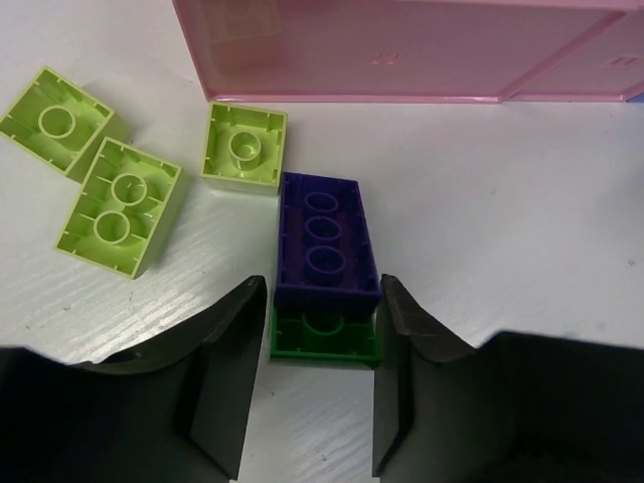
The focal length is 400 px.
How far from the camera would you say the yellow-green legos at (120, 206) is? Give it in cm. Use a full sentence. The distance between the lens and the yellow-green legos at (120, 206) is 15.8cm.
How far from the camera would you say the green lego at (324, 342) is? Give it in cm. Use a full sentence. The distance between the lens and the green lego at (324, 342) is 11.7cm.
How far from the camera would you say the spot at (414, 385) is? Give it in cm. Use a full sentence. The distance between the lens and the spot at (414, 385) is 6.4cm.
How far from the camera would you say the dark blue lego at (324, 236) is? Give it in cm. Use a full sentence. The distance between the lens and the dark blue lego at (324, 236) is 14.2cm.
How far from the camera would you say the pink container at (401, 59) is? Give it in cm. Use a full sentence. The distance between the lens and the pink container at (401, 59) is 15.8cm.
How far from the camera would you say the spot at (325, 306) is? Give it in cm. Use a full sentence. The distance between the lens and the spot at (325, 306) is 12.1cm.
